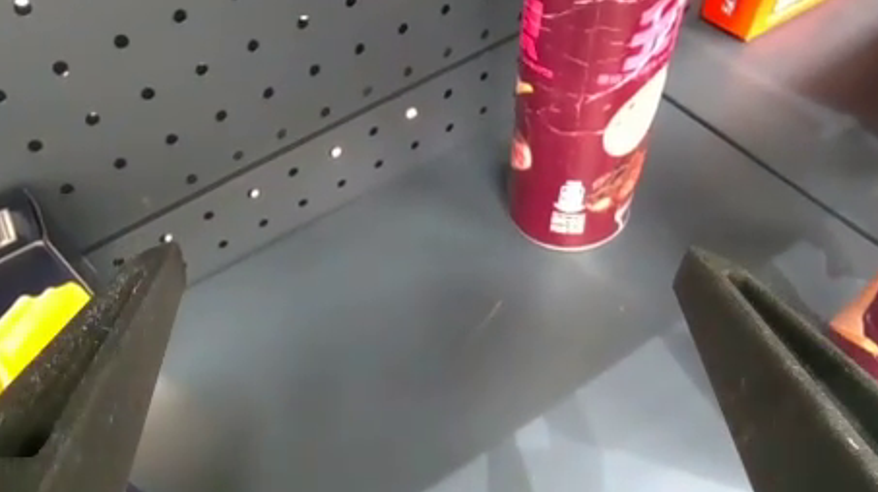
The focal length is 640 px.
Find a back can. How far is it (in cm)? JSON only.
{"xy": [584, 103], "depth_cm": 25.3}
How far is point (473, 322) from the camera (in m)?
0.316
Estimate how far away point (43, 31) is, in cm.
22.3
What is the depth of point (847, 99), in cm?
36.4
